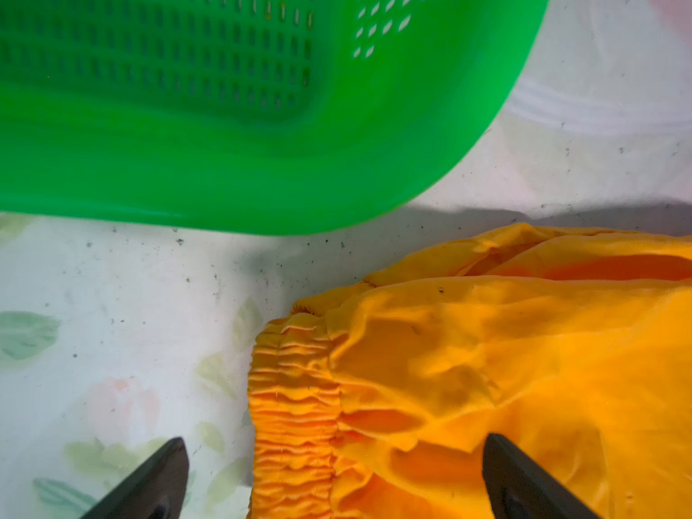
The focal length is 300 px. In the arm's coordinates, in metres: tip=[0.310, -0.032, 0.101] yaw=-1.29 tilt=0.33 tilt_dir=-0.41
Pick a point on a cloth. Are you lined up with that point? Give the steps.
Cloth: at (592, 344)
Going straight down, the gripper lands at: (311, 377)
Offset right in the picture ≈ 0.147 m
Offset up in the picture ≈ 0.003 m
Picture right, in the arm's axes = (cos(yaw), sin(yaw)) = (cos(-1.29), sin(-1.29)) = (0.277, -0.961)
Picture up, in the arm's axes = (-sin(yaw), cos(yaw)) = (0.961, 0.277)
Move = offset right · picture right + offset up · picture up = 0.147 · (0.277, -0.961) + 0.003 · (0.961, 0.277) = (0.044, -0.140) m
New position = tip + move = (0.310, -0.032) + (0.044, -0.140) = (0.354, -0.172) m
Distance to move = √(0.044² + (-0.140)²) = 0.147 m
Lined up (within 0.02 m)? 0.147 ≥ 0.02, so no
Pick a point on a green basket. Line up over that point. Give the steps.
Green basket: at (257, 107)
Going straight down, the gripper lands at: (311, 377)
Offset right in the picture ≈ -0.018 m
Offset up in the picture ≈ 0.114 m
Picture right, in the arm's axes = (cos(yaw), sin(yaw)) = (cos(-1.29), sin(-1.29)) = (0.277, -0.961)
Picture up, in the arm's axes = (-sin(yaw), cos(yaw)) = (0.961, 0.277)
Move = offset right · picture right + offset up · picture up = -0.018 · (0.277, -0.961) + 0.114 · (0.961, 0.277) = (0.105, 0.049) m
New position = tip + move = (0.310, -0.032) + (0.105, 0.049) = (0.415, 0.017) m
Distance to move = √(0.105² + 0.049²) = 0.116 m
Lined up before moving (within 0.02 m)? 0.116 ≥ 0.02, so no
